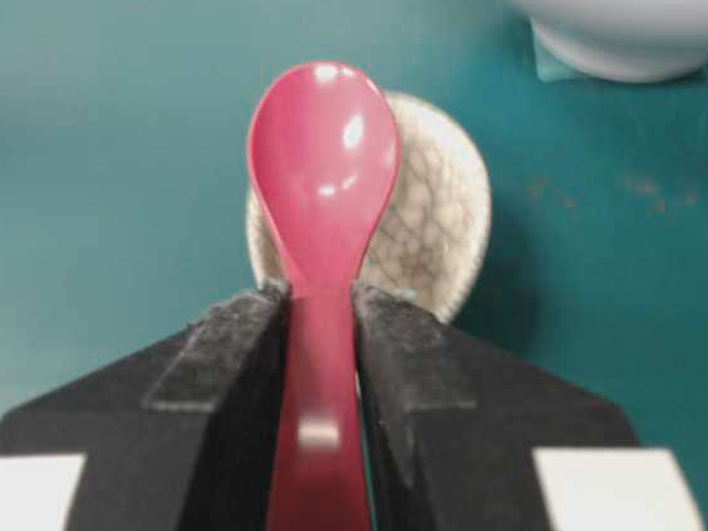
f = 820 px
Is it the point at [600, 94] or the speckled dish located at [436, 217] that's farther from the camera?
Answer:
point at [600, 94]
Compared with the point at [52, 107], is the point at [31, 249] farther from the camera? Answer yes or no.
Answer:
No
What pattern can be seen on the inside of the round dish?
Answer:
It has a crackled network of thin, darker lines on a cream background.
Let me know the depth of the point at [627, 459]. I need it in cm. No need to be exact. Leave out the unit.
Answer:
8
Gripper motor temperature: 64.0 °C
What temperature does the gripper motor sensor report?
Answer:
The gripper motor temperature is 64.0 °C.
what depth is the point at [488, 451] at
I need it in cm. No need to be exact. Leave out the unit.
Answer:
8
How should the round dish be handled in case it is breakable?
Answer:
Grip gently, don't drop it.
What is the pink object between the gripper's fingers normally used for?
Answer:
It is normally used for scooping, stirring or eating food.
